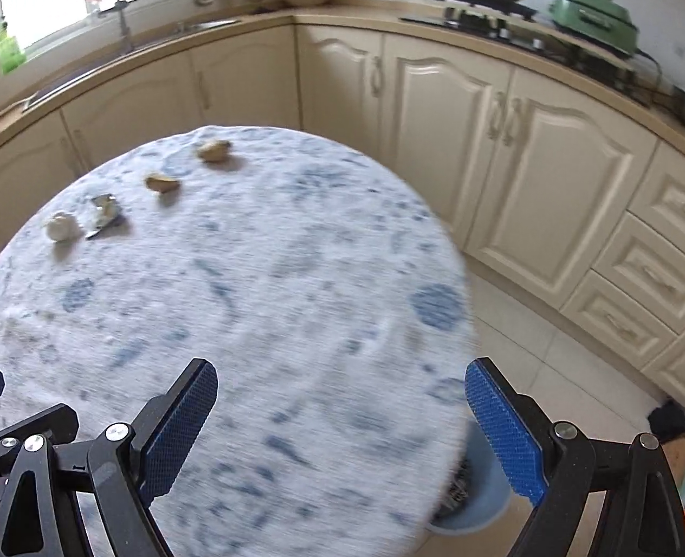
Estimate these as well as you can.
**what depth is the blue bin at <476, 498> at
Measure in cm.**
60.1 cm

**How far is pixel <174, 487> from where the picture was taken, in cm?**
14.7 cm

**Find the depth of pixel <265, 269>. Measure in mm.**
252 mm

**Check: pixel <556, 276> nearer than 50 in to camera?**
Yes

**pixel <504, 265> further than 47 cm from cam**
Yes

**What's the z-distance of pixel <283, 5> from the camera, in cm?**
129.5 cm

